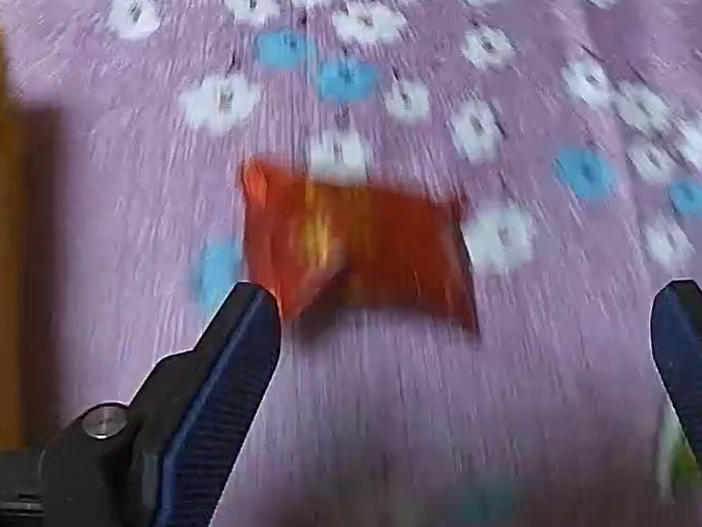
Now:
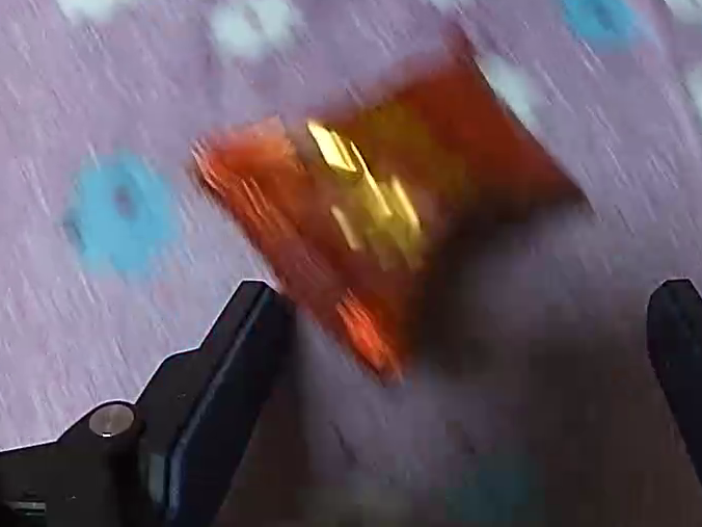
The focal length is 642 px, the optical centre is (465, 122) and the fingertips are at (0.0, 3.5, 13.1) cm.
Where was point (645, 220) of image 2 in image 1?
[602, 324]
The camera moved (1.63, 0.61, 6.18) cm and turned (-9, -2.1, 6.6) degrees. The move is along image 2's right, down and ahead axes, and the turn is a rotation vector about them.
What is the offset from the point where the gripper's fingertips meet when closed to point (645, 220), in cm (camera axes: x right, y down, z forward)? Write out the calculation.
In image 1: (602, 324)
Lens distortion: too large to triangulate
Depth by eye: about 14.8 cm
Right of the camera: about 4.3 cm
Down from the camera: about 2.3 cm
From the fingertips = (right, down, depth) - fingertips = (4.3, 2.3, 14.8) - (0.0, 3.5, 13.1) = (4.3, -1.2, 1.7) cm
Between the fingers? no
